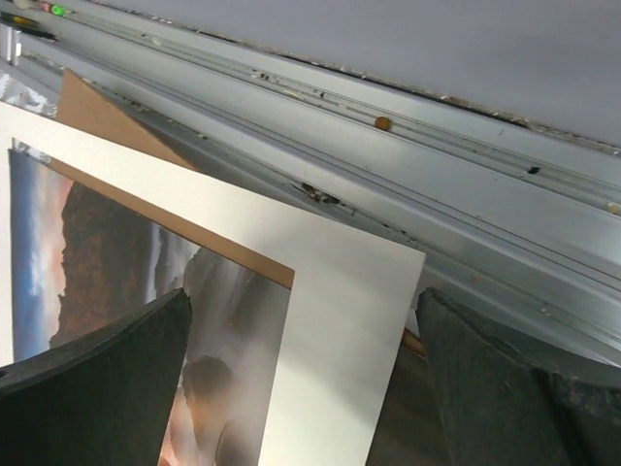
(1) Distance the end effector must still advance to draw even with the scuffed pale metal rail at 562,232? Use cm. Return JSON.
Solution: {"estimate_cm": 2.2}
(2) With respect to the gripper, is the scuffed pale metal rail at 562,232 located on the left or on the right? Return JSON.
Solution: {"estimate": "right"}
